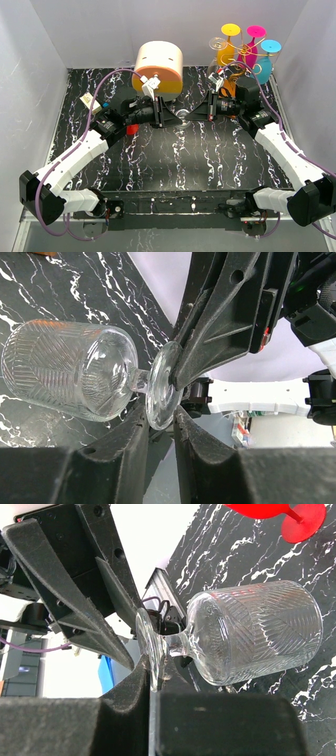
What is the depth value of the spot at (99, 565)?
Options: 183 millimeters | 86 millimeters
183 millimeters
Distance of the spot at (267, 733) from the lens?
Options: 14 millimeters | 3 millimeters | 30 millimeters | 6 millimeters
30 millimeters
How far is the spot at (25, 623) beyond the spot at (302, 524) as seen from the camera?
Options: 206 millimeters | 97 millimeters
97 millimeters
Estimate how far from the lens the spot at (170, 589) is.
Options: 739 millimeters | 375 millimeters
739 millimeters
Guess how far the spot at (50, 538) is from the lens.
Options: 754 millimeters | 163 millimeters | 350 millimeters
163 millimeters
